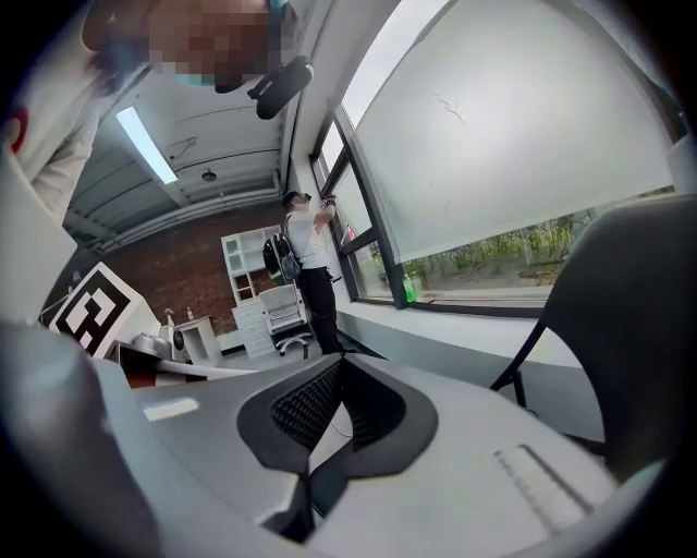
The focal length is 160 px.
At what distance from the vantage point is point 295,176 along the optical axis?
1.942 meters

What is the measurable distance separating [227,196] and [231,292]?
1529 millimetres

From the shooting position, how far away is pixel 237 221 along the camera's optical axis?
245.3 cm

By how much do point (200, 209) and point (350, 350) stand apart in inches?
116.60

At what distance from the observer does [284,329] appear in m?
1.821

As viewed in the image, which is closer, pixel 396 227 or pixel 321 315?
pixel 396 227

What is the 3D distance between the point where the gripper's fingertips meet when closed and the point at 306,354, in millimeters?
1795

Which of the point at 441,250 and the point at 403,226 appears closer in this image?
the point at 441,250

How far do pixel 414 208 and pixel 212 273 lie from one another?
2.923 m

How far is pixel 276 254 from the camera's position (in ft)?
3.954

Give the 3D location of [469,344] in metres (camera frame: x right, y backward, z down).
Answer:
(0.467, -0.497, 0.262)

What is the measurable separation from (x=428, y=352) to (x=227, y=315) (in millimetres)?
2827

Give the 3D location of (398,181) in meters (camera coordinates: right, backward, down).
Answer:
(0.357, -0.979, -0.619)

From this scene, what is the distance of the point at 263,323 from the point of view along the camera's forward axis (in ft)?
6.542

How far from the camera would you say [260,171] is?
2.249 metres

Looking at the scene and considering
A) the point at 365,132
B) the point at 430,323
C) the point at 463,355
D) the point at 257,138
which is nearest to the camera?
the point at 463,355

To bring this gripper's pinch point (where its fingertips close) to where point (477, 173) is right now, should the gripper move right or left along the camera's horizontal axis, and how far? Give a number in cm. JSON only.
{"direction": "right", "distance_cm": 60.2}

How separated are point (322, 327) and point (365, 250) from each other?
2.839 ft

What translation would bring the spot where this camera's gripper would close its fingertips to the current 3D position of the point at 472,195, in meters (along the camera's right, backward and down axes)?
(0.603, -0.503, -0.422)

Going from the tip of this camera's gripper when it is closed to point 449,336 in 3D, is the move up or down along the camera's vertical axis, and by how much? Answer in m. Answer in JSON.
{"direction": "down", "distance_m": 0.210}

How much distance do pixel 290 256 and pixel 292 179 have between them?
5.159 feet

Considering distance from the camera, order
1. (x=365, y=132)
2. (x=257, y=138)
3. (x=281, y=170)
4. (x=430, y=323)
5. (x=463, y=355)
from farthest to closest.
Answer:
1. (x=281, y=170)
2. (x=257, y=138)
3. (x=365, y=132)
4. (x=430, y=323)
5. (x=463, y=355)

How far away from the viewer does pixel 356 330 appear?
4.738ft

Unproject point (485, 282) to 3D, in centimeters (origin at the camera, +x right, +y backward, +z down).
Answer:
(72.1, -69.1, 4.2)

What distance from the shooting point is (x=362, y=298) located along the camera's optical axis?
1.872 metres

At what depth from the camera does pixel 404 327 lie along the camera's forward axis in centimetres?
85.9

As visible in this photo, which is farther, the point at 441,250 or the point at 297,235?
the point at 297,235
